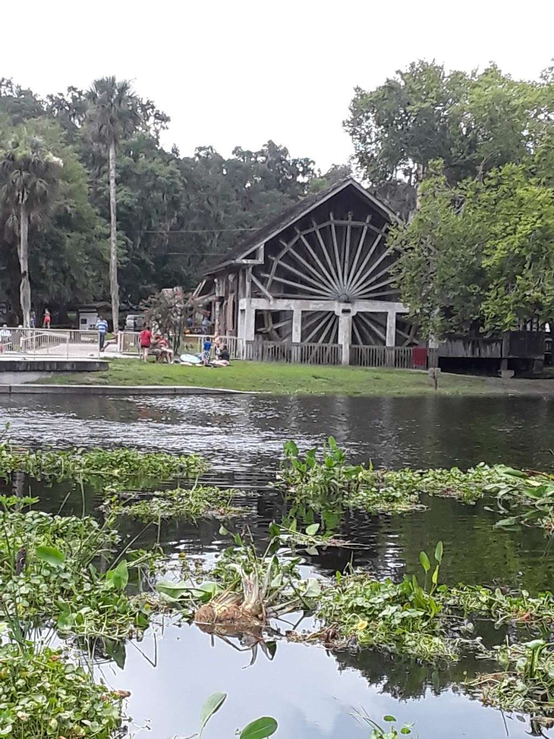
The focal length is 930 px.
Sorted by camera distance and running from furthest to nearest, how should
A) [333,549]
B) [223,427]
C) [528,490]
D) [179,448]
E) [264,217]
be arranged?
[264,217] → [223,427] → [179,448] → [528,490] → [333,549]

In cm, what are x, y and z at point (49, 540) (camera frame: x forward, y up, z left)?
(774, -143, 190)

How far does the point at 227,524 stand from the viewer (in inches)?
394

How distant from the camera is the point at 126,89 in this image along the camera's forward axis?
54.8m

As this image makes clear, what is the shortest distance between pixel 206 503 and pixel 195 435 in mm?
7180

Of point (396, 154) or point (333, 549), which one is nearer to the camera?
point (333, 549)

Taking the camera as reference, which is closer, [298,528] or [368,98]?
[298,528]

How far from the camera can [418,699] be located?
5.69 meters

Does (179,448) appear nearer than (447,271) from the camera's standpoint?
Yes

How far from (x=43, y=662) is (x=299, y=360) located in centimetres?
3663

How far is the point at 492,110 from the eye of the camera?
41000mm

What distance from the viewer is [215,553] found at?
8.73 meters

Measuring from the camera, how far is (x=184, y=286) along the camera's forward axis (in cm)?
6825

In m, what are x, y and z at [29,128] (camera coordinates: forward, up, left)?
(57.53, 14.96, 15.38)

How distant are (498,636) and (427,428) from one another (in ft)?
46.2

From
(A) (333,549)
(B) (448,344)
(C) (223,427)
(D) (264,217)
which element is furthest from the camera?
(D) (264,217)

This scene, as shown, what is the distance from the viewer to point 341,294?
1704 inches

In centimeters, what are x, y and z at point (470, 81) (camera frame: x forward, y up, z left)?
(4581, 1424, -959)

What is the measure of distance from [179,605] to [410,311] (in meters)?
31.9

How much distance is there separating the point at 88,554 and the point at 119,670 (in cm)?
215

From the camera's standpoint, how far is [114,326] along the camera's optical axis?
5434 cm

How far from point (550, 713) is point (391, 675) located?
3.42 feet

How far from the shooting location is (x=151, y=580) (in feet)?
25.3
